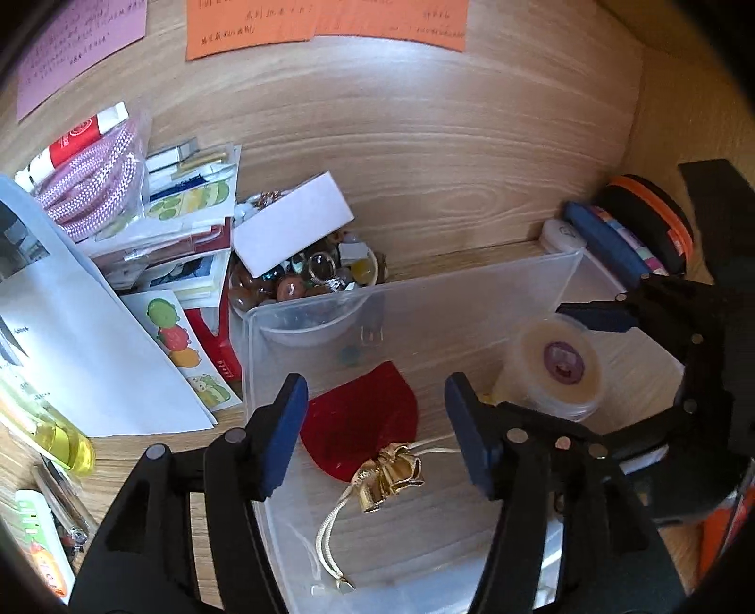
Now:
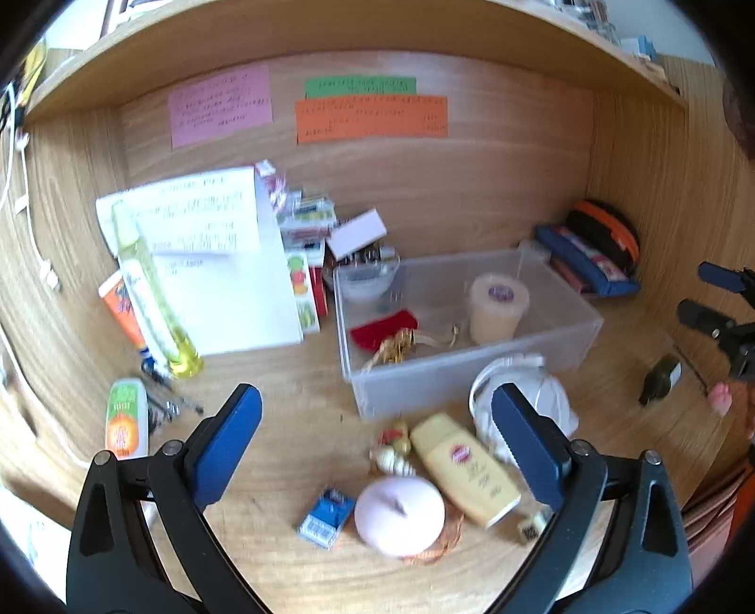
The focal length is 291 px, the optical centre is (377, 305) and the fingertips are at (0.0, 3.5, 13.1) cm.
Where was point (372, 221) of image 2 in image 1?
[324, 199]
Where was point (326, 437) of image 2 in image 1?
out of view
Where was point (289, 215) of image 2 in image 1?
[137, 213]
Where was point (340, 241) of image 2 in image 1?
[258, 242]
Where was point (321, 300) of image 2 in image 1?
[232, 358]
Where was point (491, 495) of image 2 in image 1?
out of view
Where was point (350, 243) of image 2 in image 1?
[277, 244]
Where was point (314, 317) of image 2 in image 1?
[225, 390]
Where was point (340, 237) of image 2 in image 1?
[257, 234]
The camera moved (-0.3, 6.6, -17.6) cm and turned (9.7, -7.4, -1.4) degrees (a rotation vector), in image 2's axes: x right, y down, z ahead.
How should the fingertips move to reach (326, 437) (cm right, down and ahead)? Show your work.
Match in image 1: out of view, so can't triangulate
Depth by eye: about 23.7 cm
Right of the camera: about -4.5 cm
Down from the camera: about 11.7 cm
Offset = (right, down, depth) - fingertips = (-4.5, 11.7, 23.7) - (0.0, 3.5, 13.1) = (-4.5, 8.2, 10.6) cm
Between the fingers? no
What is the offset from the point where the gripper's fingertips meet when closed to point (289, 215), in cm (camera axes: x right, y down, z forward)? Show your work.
Match in image 1: (137, 213)
Lens distortion: too large to triangulate
Depth by eye: about 29.6 cm
Right of the camera: about -9.5 cm
Down from the camera: about -9.8 cm
Offset = (right, down, depth) - fingertips = (-9.5, -9.8, 29.6) - (0.0, 3.5, 13.1) = (-9.5, -13.3, 16.5) cm
Between the fingers? no
